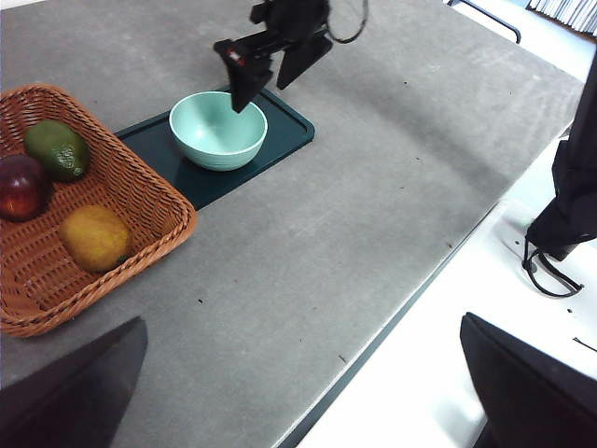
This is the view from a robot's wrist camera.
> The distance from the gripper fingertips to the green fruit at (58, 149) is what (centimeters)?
~44.1 centimeters
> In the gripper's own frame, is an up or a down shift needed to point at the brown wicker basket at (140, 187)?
down
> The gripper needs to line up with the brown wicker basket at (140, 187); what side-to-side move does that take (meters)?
left 0.180 meters
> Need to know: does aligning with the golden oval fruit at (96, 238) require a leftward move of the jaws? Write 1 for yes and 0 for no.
1
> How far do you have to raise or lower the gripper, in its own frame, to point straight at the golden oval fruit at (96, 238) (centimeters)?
down 8.3 centimeters
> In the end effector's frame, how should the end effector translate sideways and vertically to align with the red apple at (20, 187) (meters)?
left 0.282 meters, down 0.041 meters
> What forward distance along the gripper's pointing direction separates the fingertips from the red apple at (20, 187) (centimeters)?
~30.1 centimeters
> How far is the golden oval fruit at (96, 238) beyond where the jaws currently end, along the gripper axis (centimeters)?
~27.0 centimeters
